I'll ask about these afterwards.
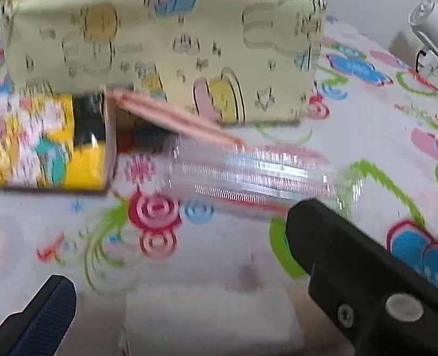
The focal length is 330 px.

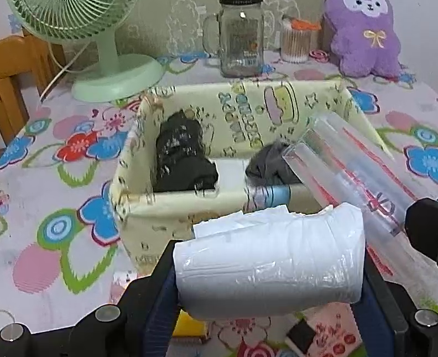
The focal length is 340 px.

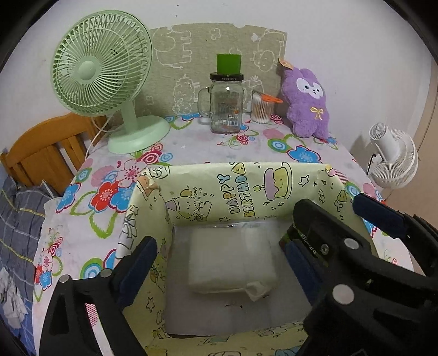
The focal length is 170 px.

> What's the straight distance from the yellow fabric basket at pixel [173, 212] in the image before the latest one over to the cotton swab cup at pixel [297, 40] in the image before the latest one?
0.486m.
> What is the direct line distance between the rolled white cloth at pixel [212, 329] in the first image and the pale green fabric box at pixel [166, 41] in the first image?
0.147m.
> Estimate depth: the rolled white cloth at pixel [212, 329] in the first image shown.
0.103m.
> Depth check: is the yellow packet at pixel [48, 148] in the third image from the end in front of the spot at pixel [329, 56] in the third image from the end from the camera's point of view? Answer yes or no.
Yes.
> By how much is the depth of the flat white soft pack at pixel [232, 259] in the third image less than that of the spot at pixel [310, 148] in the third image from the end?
0.065m.
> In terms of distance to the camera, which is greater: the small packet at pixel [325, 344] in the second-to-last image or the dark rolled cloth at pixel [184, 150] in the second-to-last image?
The dark rolled cloth.
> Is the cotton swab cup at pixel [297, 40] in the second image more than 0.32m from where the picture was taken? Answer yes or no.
Yes.
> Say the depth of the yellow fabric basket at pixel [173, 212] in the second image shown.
0.202m.
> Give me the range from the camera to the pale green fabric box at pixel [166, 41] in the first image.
0.173m.
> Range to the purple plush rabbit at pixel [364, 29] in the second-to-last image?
0.509m.
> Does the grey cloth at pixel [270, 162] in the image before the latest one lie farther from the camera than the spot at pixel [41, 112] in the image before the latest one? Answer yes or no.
No.
